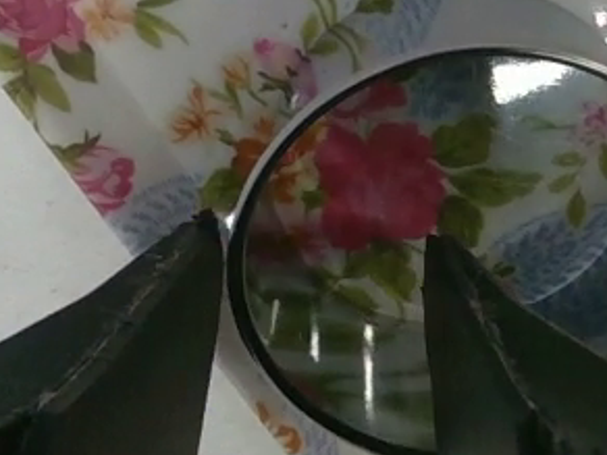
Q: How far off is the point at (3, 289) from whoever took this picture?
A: Around 17.5 cm
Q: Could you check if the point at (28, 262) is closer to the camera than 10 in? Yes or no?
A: Yes
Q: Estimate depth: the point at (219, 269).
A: Around 15.1 cm
